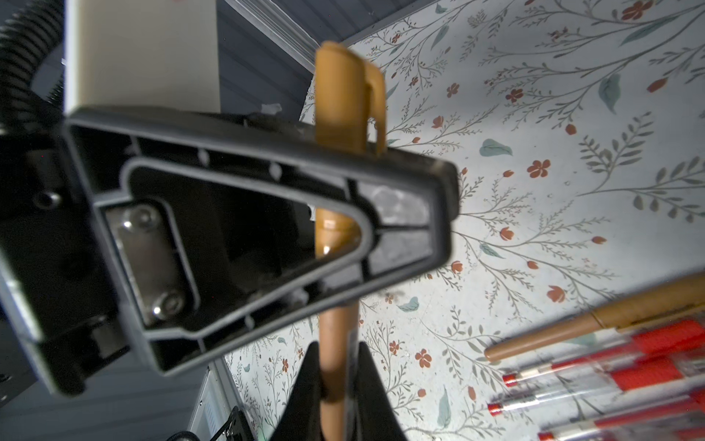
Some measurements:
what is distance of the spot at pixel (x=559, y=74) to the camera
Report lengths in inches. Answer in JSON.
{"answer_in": 9}
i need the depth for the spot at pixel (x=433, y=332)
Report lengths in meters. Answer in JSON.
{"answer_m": 0.25}
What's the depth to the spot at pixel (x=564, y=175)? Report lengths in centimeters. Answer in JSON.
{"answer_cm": 21}
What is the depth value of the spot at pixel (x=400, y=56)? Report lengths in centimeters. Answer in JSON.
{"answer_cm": 39}
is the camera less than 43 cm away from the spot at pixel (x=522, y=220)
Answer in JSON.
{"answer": true}
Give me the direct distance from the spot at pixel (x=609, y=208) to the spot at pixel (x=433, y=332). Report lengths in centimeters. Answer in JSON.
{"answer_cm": 17}
